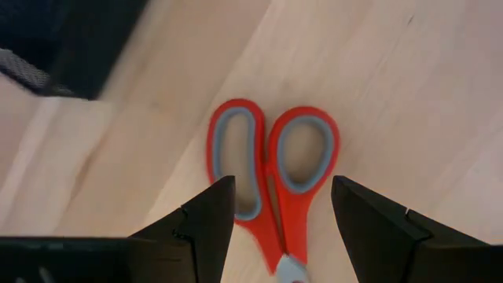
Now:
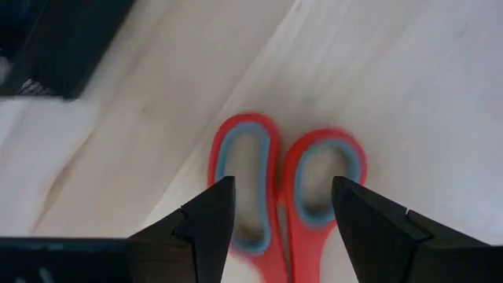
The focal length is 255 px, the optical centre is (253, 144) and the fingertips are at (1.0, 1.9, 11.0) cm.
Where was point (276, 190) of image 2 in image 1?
[263, 163]
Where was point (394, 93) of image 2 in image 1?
[361, 76]
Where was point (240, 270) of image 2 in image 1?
[236, 235]
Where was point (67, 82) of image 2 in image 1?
[89, 84]
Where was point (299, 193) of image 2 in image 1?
[284, 165]
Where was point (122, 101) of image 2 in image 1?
[133, 98]
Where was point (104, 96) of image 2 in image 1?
[118, 96]
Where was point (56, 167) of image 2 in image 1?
[81, 158]
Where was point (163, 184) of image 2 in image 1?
[170, 166]
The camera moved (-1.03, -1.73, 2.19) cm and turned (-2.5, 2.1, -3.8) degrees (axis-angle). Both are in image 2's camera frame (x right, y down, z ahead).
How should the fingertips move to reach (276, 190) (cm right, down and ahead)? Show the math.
Match in image 1: (263, 163)
Lens distortion: small
With the camera's turn undone = (263, 163) rotated by (2.5, -2.1, 3.8) degrees = (253, 152)
Parallax in y = 152 - 190 = -38 px
Pixels from centre = 152 - 144 = 8 px
Depth = (focal length * move down - pixels from centre * move ahead) / parallax = (255 * (-1.73) - 8 * 2.19) / (-38) = (-441.15 - 17.52) / (-38) = -458.67 / (-38) = 12.1 cm
Right of the camera = (x - centre x) * depth / focal length = (276 - 253) * 12.1 / 255 = 1.1 cm
Down from the camera = (y - centre y) * depth / focal length = (190 - 144) * 12.1 / 255 = 2.2 cm
From the fingertips = (right, down, depth) - fingertips = (1.1, 2.2, 12.1) - (1.0, 1.9, 11.0) = (0.1, 0.3, 1.1) cm
Between the fingers? maybe
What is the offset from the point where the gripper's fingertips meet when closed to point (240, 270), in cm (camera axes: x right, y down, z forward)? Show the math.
Match in image 1: (236, 235)
Lens distortion: small
With the camera's turn undone = (236, 235) rotated by (2.5, -2.1, 3.8) degrees = (221, 221)
Parallax in y = 221 - 270 = -49 px
Pixels from centre = 221 - 144 = 77 px
Depth = (focal length * move down - pixels from centre * move ahead) / parallax = (255 * (-1.73) - 77 * 2.19) / (-49) = (-441.15 - 168.63) / (-49) = -609.78 / (-49) = 12.4 cm
Right of the camera = (x - centre x) * depth / focal length = (240 - 253) * 12.4 / 255 = -0.6 cm
Down from the camera = (y - centre y) * depth / focal length = (270 - 144) * 12.4 / 255 = 6.1 cm
From the fingertips = (right, down, depth) - fingertips = (-0.6, 6.1, 12.4) - (1.0, 1.9, 11.0) = (-1.6, 4.2, 1.4) cm
Between the fingers? no
